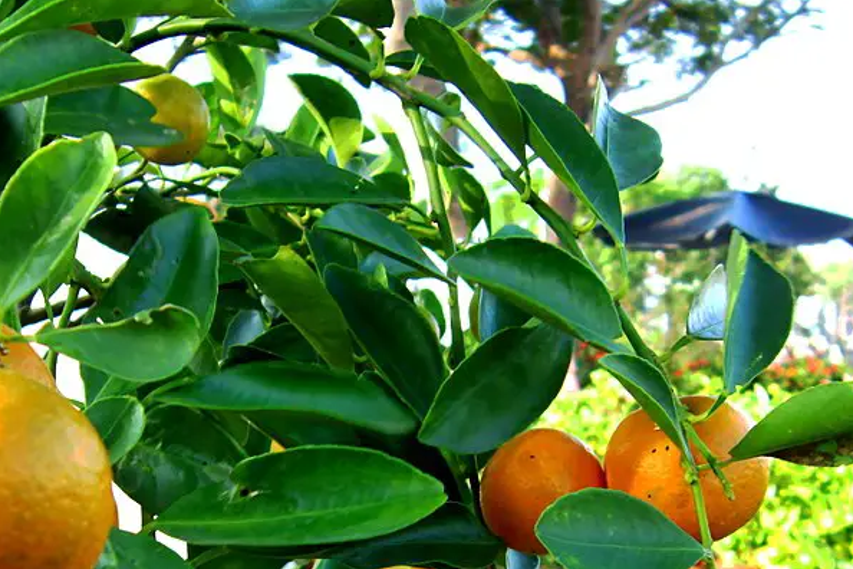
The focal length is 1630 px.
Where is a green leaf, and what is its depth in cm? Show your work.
Pixel: (305, 499)
Edge pixels: (160, 517), (440, 484)
Size in the image = √((440 − 160)² + (517 − 484)²) = 282 px
Physical size ≈ 7.0 cm
Depth = focal length × physical size ÷ size in the image = 1630 × 7.0 ÷ 282 = 40.5 cm
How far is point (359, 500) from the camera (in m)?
0.405
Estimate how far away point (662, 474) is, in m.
0.447
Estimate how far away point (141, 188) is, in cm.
57.5
